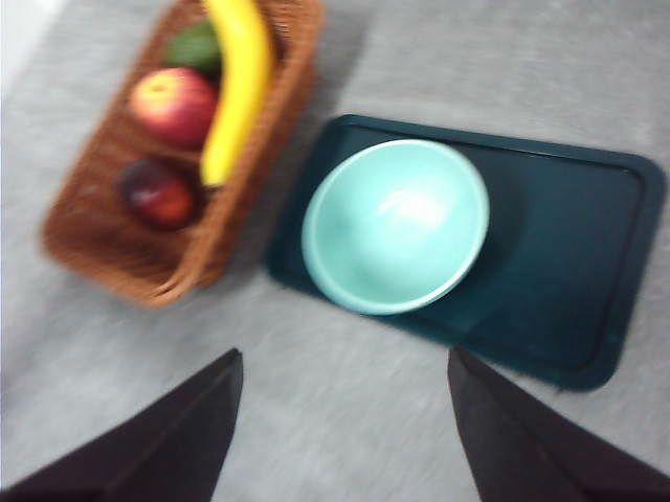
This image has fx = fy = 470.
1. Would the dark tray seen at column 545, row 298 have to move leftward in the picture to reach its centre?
Yes
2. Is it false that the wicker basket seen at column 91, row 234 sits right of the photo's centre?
Yes
